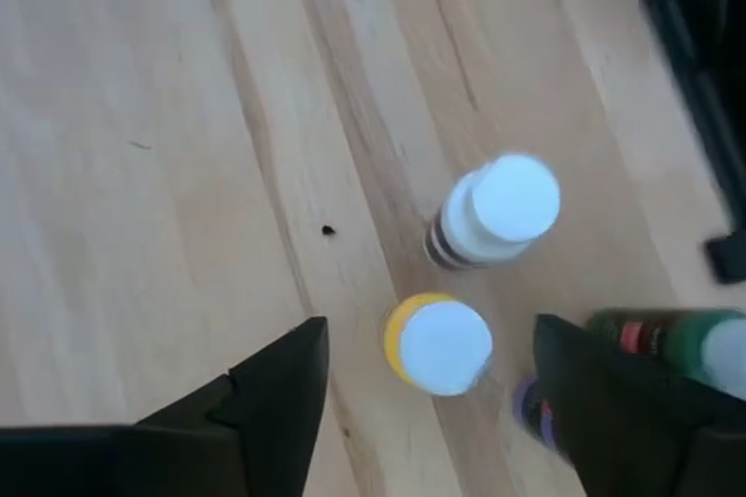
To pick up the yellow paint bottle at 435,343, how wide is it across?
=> 2.7cm
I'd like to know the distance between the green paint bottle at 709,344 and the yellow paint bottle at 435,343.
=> 9.5cm
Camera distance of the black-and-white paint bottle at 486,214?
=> 12.9cm
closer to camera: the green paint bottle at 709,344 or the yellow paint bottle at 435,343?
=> The yellow paint bottle
